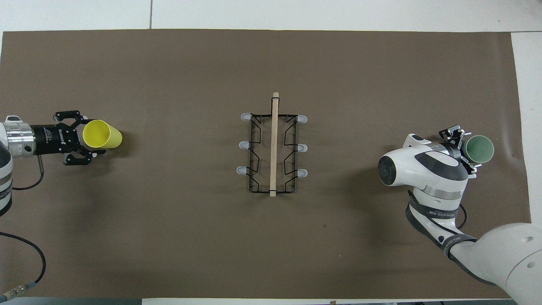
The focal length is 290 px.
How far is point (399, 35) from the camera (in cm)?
90.2
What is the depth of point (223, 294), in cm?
81.3
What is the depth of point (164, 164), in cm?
85.1
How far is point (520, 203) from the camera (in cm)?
84.2
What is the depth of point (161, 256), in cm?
81.9
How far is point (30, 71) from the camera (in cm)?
88.8
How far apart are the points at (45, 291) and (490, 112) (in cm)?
139.1
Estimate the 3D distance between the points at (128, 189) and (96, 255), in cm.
20.1
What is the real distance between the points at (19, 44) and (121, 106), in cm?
38.8
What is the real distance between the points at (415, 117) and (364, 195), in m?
0.282
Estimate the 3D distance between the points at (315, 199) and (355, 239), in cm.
15.8
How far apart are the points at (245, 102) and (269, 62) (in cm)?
14.4
